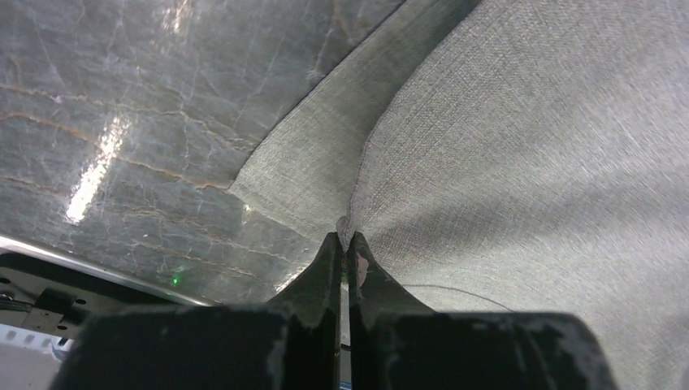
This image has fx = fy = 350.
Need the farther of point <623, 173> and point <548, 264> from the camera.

point <548, 264>

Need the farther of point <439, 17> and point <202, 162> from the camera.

point <202, 162>

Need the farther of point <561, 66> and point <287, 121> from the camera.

point <287, 121>

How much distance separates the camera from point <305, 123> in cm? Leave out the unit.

16.4

